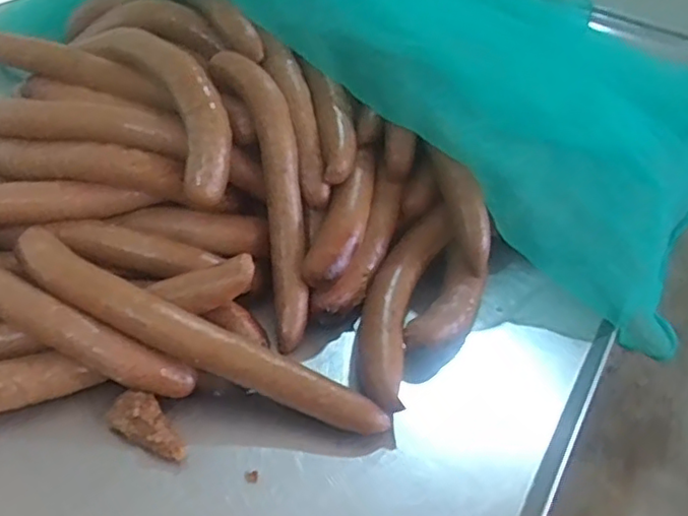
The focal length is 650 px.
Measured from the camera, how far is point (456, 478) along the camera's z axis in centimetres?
52.5

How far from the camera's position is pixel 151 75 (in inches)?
25.21

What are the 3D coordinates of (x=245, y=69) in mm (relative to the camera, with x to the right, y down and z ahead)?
(-93, -178, 615)

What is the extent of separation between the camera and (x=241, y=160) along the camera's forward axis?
0.617 m

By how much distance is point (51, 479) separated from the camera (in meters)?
0.504

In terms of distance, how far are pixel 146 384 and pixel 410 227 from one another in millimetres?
291

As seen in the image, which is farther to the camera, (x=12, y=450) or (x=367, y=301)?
(x=367, y=301)

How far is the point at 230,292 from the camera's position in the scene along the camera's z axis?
0.545 meters

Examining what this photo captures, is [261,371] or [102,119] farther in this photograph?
[102,119]

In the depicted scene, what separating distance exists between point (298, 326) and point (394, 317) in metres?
0.089

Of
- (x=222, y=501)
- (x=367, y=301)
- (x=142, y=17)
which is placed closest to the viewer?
(x=222, y=501)

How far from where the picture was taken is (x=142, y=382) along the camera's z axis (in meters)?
0.517

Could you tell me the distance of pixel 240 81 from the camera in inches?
24.28

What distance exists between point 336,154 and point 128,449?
0.313 m

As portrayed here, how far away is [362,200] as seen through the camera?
619mm

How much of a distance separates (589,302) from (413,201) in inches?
8.14

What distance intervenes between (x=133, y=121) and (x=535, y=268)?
1.394 feet

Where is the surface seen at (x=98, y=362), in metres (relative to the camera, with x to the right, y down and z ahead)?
(-0.191, 0.081, 0.513)

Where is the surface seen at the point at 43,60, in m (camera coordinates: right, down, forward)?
(-0.312, -0.206, 0.688)

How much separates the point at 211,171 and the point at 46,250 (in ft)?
0.514

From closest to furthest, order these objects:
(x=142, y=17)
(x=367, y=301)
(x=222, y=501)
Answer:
(x=222, y=501)
(x=367, y=301)
(x=142, y=17)

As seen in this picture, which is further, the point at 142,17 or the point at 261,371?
the point at 142,17

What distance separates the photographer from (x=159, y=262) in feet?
1.941
